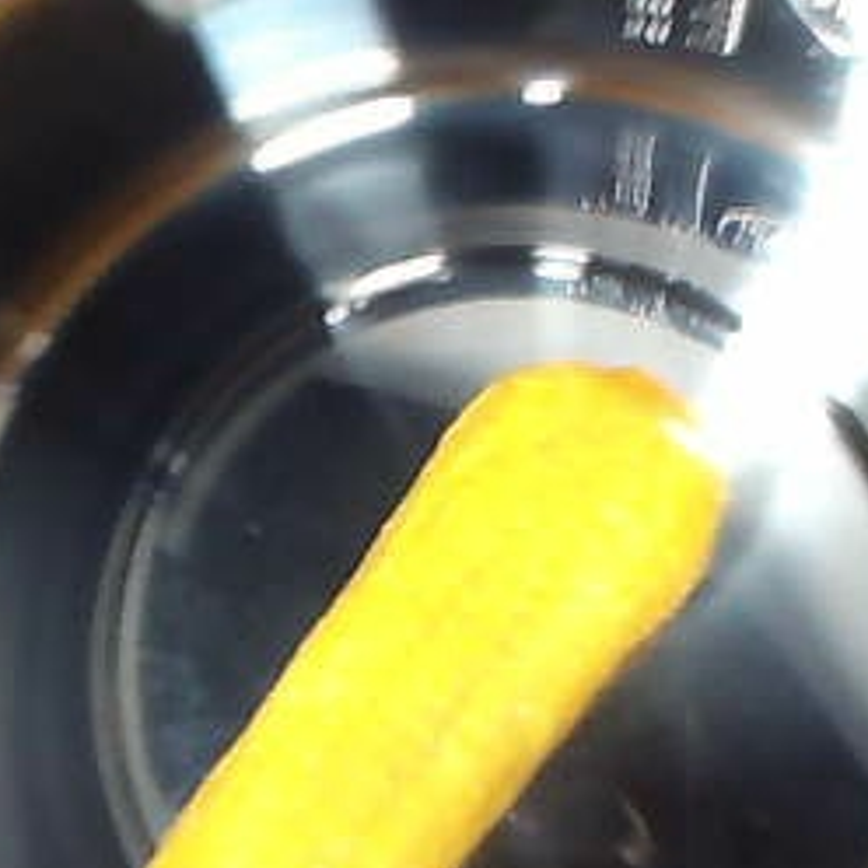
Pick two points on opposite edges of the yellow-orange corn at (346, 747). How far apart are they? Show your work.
Actual span: about 3.4 cm
Opposite edges: (273, 690), (477, 849)
Apparent span = sqrt((477 - 273)^2 + (849 - 690)^2) = 259 px
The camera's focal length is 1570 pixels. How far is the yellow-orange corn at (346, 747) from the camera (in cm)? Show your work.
Distance = focal length * actual span / apparent span = 1570 * 3.4 / 259 = 20.6 cm
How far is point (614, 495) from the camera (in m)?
0.21
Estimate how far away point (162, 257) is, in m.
0.26
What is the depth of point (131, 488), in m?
0.27
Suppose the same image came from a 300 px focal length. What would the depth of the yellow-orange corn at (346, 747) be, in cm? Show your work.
Distance = focal length * actual span / apparent span = 300 * 3.4 / 259 = 3.9 cm
